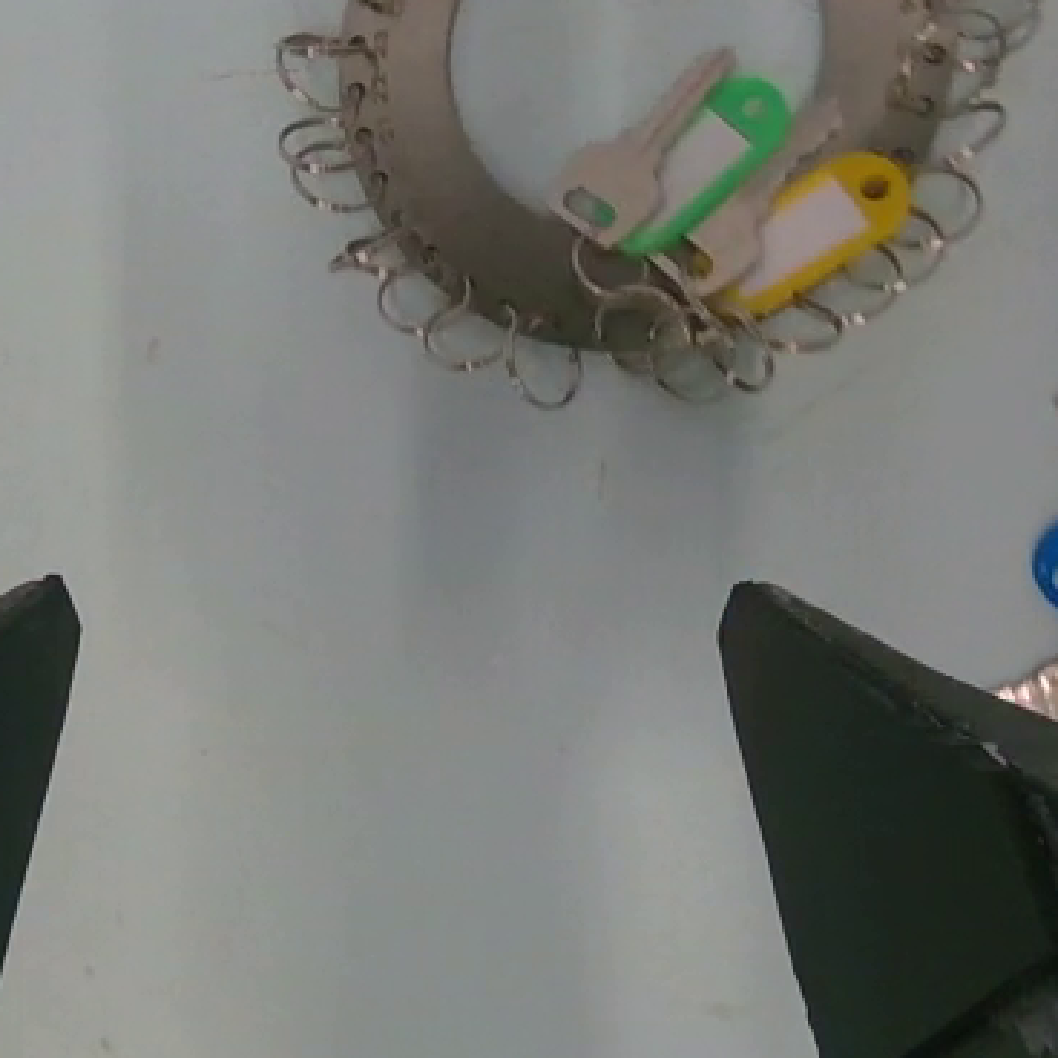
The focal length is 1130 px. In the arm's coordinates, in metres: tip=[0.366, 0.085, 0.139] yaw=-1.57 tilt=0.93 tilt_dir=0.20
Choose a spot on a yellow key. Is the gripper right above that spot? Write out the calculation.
Yellow key: at (832, 217)
Spot straight below the gripper: (538, 555)
Gap right in the picture: about 0.067 m
Gap up in the picture: about 0.076 m
Picture right, in the arm's axes = (cos(yaw), sin(yaw)) = (cos(-1.57), sin(-1.57)) = (0.001, -1.000)
Picture up, in the arm's axes = (-sin(yaw), cos(yaw)) = (1.000, 0.001)
Move = gap right * picture right + gap up * picture up = 0.067 * (0.001, -1.000) + 0.076 * (1.000, 0.001) = (0.076, -0.067) m
Goal = tip + move = (0.366, 0.085) + (0.076, -0.067) = (0.442, 0.018) m
Distance to move = sqrt(0.076^2 + (-0.067)^2) = 0.101 m
Lined up (within 0.02 m)? 0.101 >= 0.02, so no
